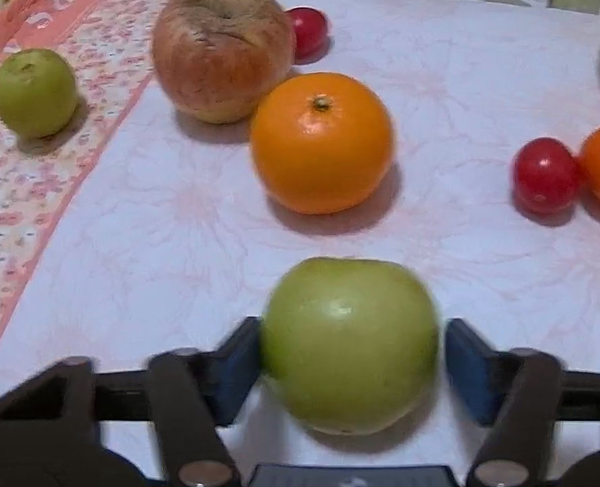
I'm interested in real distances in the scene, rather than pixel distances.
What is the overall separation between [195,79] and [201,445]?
7.03 inches

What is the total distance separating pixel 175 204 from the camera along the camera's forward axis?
0.224 m

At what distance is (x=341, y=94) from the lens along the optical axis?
0.185 metres

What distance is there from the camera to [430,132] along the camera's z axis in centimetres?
23.1

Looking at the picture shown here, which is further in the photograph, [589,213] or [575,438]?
[589,213]

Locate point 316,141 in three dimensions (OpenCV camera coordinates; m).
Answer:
(0.006, -0.037, 0.180)

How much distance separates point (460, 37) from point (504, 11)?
0.051m

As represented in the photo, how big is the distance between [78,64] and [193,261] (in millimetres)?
195

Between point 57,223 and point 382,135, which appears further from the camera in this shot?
point 57,223

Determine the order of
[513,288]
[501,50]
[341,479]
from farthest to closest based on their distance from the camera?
[501,50], [513,288], [341,479]

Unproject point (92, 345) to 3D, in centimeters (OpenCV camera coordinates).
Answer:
(-8.4, 4.2, 18.8)

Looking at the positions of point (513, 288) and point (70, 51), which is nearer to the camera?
point (513, 288)

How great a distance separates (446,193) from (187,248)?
11.3cm

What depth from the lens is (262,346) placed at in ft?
0.426

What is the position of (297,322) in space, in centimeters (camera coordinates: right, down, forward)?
(-0.1, 1.9, 12.1)

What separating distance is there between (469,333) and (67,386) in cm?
9.1

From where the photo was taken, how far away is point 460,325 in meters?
0.124

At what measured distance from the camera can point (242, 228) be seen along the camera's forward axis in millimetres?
212

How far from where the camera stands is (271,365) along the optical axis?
0.127 meters

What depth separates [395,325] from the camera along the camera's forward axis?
0.385 feet

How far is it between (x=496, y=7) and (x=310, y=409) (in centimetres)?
29.3

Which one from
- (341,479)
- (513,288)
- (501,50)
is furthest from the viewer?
(501,50)

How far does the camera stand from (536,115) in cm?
23.0
